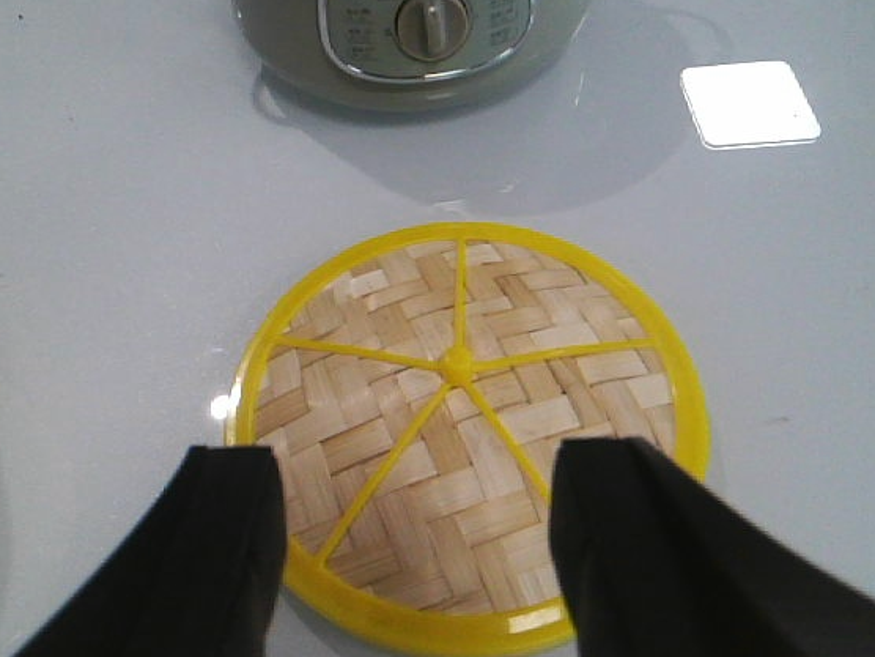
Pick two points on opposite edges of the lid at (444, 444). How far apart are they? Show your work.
Real span ≈ 22.1 cm
Endpoints: (309, 606), (600, 260)
Apparent span = √((600 − 309)² + (606 − 260)²) = 452 px
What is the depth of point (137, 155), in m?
0.51
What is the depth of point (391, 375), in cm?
36.0
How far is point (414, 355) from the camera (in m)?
0.36
